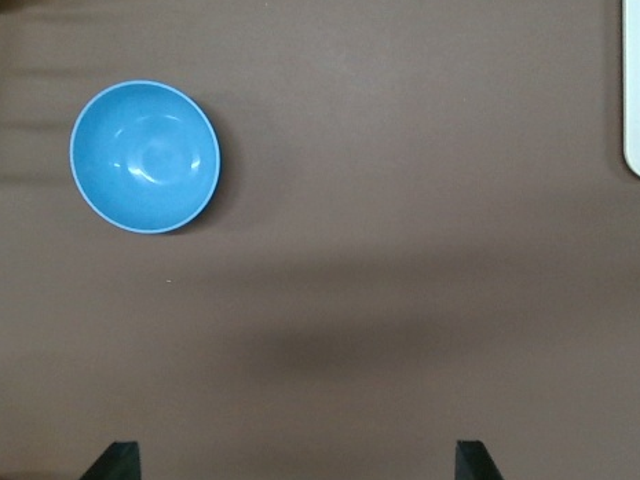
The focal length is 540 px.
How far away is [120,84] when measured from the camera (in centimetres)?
47.2

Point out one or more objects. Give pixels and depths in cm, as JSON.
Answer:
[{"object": "blue bowl", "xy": [146, 158], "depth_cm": 52.0}]

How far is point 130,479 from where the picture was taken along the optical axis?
0.469 ft

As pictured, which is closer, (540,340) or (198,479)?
(540,340)

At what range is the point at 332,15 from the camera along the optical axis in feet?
1.653

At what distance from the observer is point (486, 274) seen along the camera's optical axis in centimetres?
53.6

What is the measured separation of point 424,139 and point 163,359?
1.155ft

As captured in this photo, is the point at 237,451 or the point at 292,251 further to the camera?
the point at 237,451

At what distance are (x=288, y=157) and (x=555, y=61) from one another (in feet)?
0.888

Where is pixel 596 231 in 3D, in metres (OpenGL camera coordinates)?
(0.277, 0.008, -0.525)

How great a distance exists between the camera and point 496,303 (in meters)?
0.540

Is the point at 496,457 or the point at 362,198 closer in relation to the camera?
the point at 362,198

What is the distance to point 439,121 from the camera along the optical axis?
0.515 m

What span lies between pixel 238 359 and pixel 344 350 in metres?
0.112

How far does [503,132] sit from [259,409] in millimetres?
378

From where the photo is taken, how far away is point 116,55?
518 millimetres

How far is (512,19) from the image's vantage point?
1.632 ft

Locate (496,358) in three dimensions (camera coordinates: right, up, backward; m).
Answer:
(0.184, -0.124, -0.549)
